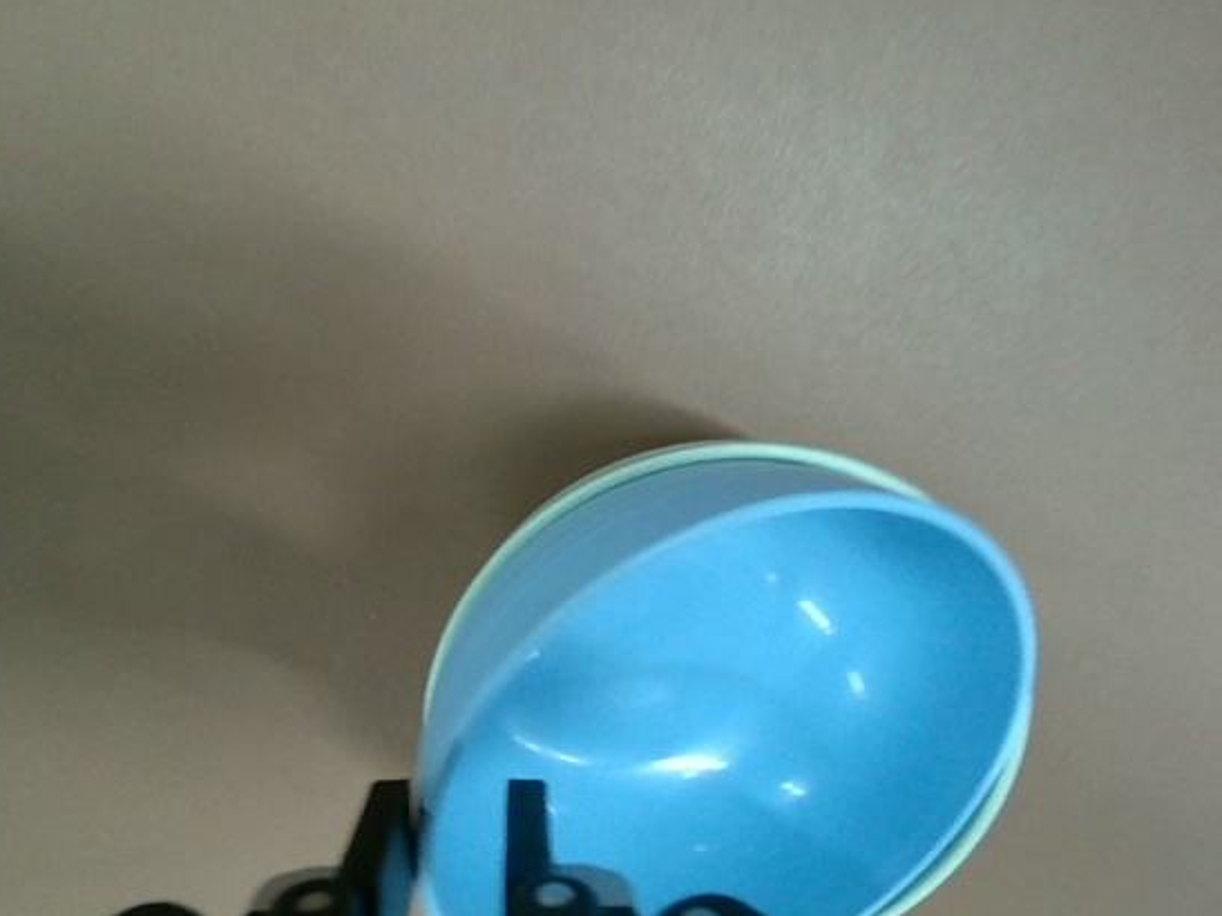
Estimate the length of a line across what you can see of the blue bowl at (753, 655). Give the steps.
Actual span ≈ 12.1 cm
Edges: (426, 734), (1034, 666)
Apparent span = √((1034 − 426)² + (734 − 666)²) = 612 px
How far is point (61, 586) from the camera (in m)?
0.244
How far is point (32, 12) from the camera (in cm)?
20.0
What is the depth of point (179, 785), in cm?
26.3
